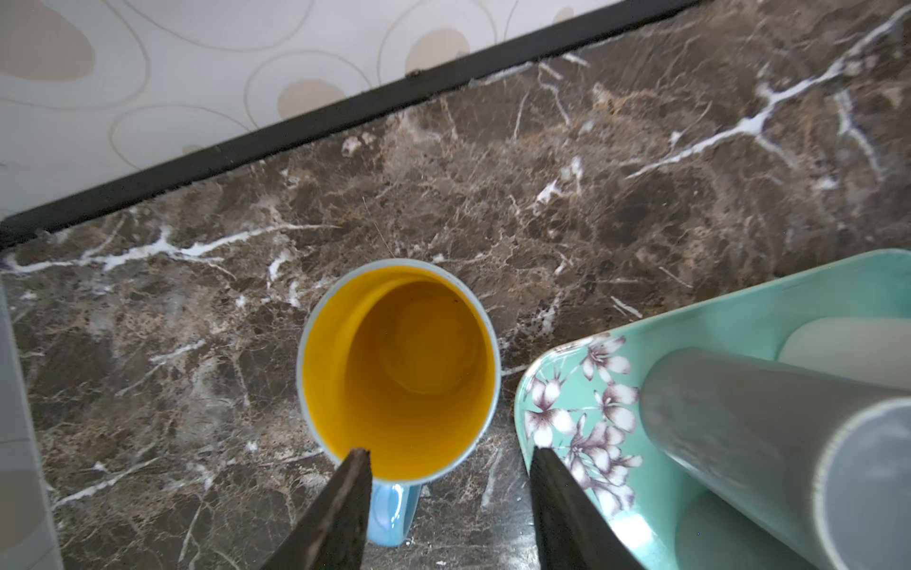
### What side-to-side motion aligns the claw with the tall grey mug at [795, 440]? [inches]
Right 5.3 inches

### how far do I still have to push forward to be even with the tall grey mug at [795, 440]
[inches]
0.9 inches

